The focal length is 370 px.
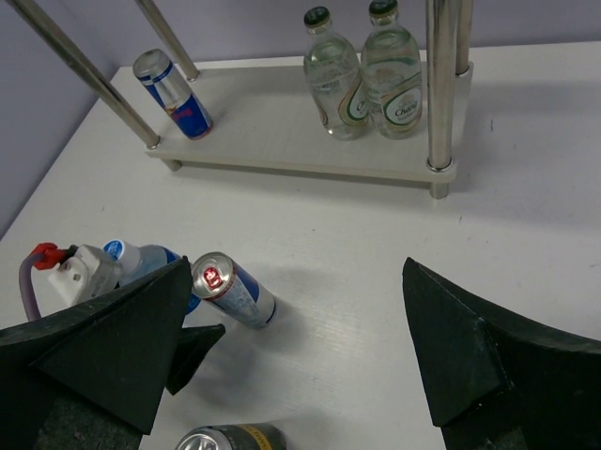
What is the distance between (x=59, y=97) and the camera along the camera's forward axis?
807 mm

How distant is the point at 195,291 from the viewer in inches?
14.79

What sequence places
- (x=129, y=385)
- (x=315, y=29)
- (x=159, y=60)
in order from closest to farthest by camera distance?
(x=129, y=385) → (x=315, y=29) → (x=159, y=60)

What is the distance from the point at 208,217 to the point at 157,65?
0.753 ft

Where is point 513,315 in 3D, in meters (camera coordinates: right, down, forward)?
(0.050, 0.023, 0.089)

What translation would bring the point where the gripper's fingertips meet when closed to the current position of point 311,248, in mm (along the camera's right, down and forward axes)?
(10, 17, 358)

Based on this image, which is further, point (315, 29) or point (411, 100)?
point (411, 100)

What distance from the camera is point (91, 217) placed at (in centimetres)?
67.6

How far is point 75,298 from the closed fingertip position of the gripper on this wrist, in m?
0.23

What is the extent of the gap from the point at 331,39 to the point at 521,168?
0.29 meters

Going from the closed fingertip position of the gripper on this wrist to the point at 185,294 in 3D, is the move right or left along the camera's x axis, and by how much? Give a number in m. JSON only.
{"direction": "left", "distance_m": 0.042}

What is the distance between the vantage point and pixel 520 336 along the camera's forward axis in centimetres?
7.3

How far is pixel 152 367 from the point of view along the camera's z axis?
0.375 ft

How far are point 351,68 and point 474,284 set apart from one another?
281 mm

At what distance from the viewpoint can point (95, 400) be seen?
0.276 ft

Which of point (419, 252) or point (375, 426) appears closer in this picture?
point (375, 426)

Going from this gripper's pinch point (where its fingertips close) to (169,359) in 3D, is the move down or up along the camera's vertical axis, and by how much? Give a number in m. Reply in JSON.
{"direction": "down", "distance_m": 0.029}

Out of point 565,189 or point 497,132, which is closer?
point 565,189

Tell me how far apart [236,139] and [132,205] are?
24.4cm

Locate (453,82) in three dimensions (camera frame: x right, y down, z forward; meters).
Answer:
(0.130, -0.127, 0.328)

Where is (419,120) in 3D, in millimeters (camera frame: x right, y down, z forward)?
(138, -127, 456)

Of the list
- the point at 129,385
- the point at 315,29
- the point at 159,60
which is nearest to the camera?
the point at 129,385

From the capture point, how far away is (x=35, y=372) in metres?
0.07

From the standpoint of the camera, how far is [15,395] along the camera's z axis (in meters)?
0.06

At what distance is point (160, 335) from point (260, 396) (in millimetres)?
355

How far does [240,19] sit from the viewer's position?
68.8 centimetres

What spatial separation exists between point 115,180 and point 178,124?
233 mm
